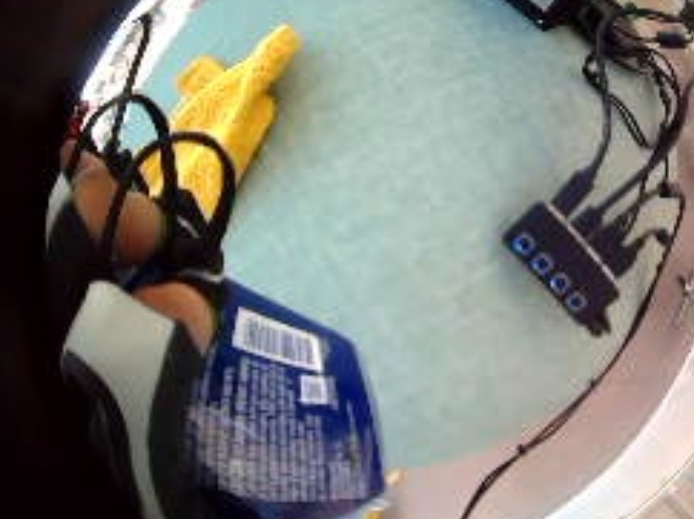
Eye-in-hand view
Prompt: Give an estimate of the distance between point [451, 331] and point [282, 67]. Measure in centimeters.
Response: Around 23 cm.

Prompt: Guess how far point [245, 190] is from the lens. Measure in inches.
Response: Somewhere near 8 in.

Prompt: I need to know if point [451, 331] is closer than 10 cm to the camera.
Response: No.

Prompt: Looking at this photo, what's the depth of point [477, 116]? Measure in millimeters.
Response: The depth is 121 mm.

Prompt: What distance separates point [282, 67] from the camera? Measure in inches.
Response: About 5 in.

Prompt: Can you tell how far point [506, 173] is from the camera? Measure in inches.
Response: I'd say 5 in.

